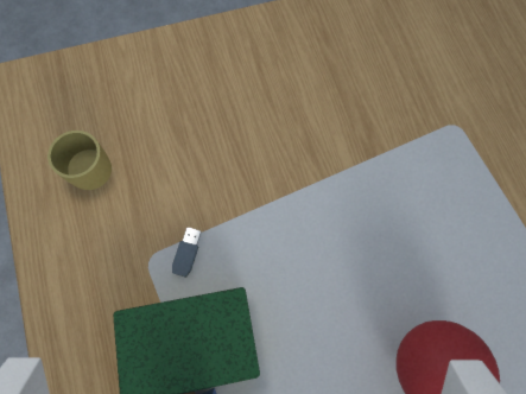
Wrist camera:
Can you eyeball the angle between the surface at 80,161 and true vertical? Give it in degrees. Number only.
89
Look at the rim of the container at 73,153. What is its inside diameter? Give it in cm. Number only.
3
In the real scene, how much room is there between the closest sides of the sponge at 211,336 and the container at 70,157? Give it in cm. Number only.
10
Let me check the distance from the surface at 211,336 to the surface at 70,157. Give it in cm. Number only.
19
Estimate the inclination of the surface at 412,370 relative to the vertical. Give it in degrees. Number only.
25
